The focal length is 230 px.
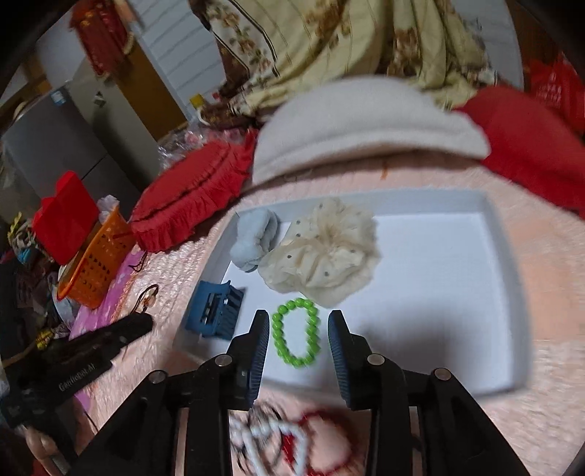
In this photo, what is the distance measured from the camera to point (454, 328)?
15.0 cm

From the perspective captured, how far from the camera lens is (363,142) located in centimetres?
26.6

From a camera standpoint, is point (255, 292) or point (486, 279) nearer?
point (486, 279)

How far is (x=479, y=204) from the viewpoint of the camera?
18.9 cm

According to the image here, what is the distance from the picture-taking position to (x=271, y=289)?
24.9cm

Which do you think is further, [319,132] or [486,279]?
[319,132]

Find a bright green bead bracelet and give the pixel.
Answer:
(296, 337)

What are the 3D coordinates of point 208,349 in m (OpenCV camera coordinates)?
(-0.098, 0.103, 0.230)

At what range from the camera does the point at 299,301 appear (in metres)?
0.217

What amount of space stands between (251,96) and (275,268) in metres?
0.740

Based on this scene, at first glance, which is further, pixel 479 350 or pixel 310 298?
pixel 310 298

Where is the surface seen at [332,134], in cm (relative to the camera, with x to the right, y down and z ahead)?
(5.4, -18.0, 28.5)

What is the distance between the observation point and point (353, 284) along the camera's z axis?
0.205 metres

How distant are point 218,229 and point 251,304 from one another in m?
0.154

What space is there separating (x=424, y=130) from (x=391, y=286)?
21.5 centimetres

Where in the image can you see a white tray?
(508, 293)

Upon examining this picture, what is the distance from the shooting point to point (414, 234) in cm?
22.0

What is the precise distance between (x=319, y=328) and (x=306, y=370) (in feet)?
0.133

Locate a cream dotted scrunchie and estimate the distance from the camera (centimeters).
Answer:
(323, 253), 21.0 centimeters

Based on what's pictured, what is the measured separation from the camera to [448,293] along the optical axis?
0.170 metres
